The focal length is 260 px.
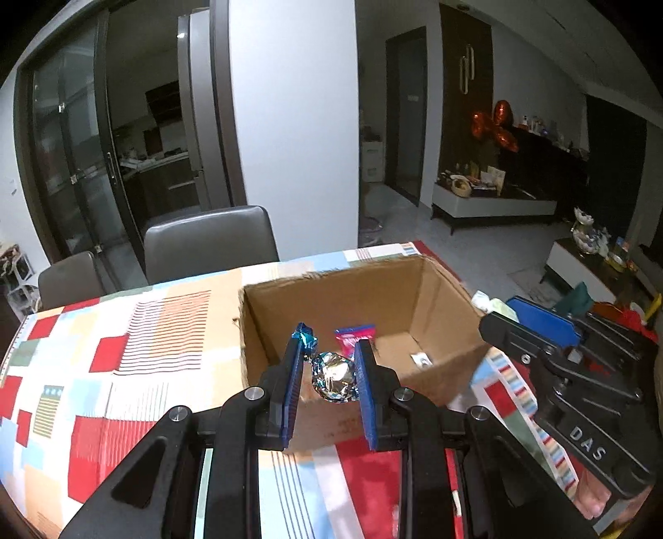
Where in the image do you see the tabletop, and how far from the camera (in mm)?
(124, 331), 410 mm

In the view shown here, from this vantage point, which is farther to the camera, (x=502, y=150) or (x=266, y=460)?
(x=502, y=150)

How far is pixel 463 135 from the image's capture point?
1.910m

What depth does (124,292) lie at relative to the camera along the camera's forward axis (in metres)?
0.511

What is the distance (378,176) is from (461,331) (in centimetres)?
349.4

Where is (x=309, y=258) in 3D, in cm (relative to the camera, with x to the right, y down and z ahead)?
(-4.4, -5.3, 58.9)

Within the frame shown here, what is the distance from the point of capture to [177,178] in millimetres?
2623

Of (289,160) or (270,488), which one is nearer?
(270,488)

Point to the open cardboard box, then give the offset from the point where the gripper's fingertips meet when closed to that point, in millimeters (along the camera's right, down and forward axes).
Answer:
(356, 298), offset (36, -14, 190)

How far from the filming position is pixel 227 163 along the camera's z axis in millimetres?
1079

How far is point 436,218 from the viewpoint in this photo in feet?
7.992

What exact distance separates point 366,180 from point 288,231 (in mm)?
2397

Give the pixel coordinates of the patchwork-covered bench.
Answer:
(124, 352)

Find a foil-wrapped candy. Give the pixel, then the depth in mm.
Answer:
[334,377], 114 mm

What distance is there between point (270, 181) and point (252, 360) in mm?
1151

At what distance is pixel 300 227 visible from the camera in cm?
139.8

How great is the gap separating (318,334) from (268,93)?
1129 millimetres

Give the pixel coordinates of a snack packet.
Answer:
[354, 334]

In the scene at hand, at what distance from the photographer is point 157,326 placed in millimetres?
428

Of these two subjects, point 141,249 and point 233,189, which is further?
point 141,249

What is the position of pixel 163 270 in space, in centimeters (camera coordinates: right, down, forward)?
(-44.2, -3.0, 57.8)

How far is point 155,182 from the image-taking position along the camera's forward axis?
100.17 inches
